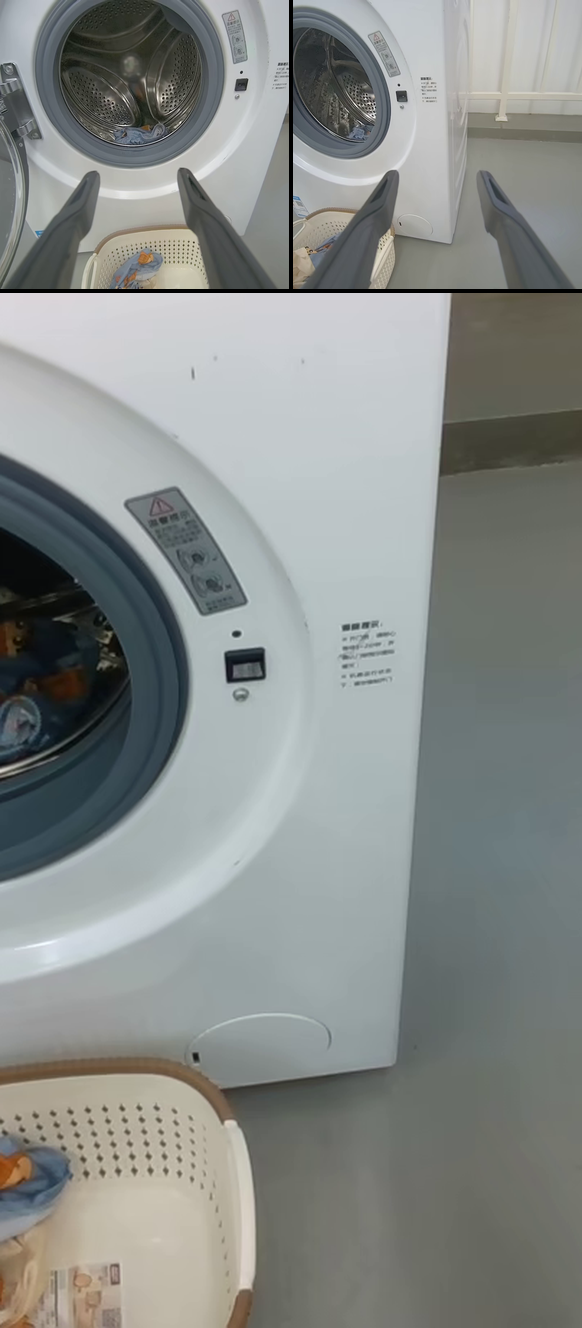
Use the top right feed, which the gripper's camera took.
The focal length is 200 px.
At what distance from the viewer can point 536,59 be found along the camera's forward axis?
1.010 metres

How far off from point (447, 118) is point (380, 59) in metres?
0.160

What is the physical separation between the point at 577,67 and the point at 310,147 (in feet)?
3.969

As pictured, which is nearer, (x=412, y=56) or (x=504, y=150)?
(x=412, y=56)

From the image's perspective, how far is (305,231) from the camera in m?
0.516

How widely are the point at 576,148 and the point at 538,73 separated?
42.6 cm

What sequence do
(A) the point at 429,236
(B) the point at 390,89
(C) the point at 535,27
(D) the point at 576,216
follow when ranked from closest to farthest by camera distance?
1. (B) the point at 390,89
2. (A) the point at 429,236
3. (D) the point at 576,216
4. (C) the point at 535,27

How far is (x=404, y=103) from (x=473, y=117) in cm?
88.5

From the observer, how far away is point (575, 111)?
1.161m

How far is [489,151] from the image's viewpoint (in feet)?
3.307

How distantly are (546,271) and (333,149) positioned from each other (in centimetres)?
53.3

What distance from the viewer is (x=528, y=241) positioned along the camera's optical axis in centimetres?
6.2

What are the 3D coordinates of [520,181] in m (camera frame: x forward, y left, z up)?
(0.801, -0.332, -0.151)

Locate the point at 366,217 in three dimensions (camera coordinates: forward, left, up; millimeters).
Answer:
(71, 26, -27)

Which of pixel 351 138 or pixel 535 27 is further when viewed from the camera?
pixel 535 27

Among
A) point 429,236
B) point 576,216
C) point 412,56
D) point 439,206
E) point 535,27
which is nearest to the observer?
point 412,56

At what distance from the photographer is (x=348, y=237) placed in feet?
0.206

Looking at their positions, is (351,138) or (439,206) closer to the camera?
(439,206)

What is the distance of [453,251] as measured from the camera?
0.553 m

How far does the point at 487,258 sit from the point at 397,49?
549 mm

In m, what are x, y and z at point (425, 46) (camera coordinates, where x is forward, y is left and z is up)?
(0.308, 0.018, 0.154)

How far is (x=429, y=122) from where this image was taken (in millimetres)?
374

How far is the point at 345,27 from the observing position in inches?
13.20
